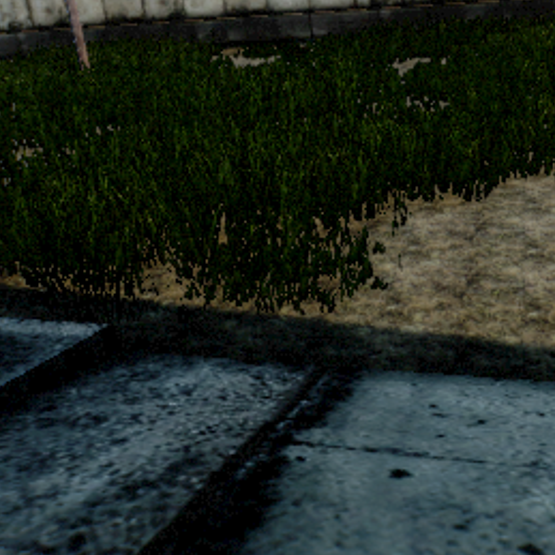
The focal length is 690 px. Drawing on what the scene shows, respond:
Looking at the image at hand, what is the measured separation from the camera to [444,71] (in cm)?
1135

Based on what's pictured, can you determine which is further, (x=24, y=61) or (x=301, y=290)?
(x=24, y=61)

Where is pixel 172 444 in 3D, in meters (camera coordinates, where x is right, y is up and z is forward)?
(-0.47, -0.75, 3.45)

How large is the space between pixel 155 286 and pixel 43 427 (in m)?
2.27

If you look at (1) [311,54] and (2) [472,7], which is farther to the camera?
(2) [472,7]

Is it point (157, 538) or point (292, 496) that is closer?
point (157, 538)

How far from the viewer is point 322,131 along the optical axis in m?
8.79

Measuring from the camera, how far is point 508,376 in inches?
164

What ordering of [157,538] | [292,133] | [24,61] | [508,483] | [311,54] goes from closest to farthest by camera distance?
1. [157,538]
2. [508,483]
3. [292,133]
4. [311,54]
5. [24,61]

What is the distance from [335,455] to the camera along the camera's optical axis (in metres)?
3.24

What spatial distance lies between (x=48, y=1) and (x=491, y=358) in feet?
63.0

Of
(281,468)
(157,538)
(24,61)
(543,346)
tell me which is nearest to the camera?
(157,538)

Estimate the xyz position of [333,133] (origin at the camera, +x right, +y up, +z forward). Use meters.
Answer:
(0.70, 1.78, 8.19)

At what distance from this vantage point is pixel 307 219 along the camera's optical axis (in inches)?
242

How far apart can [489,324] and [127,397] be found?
2.38 meters

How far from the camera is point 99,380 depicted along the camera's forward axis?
4436mm

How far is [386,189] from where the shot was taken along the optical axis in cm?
687

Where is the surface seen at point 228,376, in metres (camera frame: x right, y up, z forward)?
(-0.28, -0.57, 4.41)

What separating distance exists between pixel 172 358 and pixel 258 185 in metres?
2.73

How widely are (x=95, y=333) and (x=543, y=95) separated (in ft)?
21.7

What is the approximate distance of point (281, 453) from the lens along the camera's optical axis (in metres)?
3.29

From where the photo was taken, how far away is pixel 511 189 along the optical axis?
677 centimetres

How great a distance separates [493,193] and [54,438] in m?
4.80
